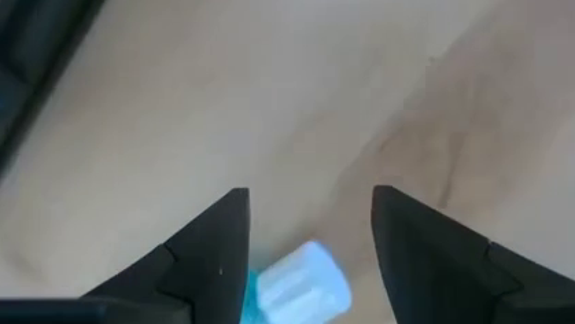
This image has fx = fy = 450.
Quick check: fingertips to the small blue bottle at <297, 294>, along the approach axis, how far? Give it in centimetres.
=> 1.2
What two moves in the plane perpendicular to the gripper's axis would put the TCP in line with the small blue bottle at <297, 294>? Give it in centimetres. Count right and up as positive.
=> -0.3, -4.0
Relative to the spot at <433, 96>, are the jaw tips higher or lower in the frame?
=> lower
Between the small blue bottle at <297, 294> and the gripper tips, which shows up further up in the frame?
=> the gripper tips
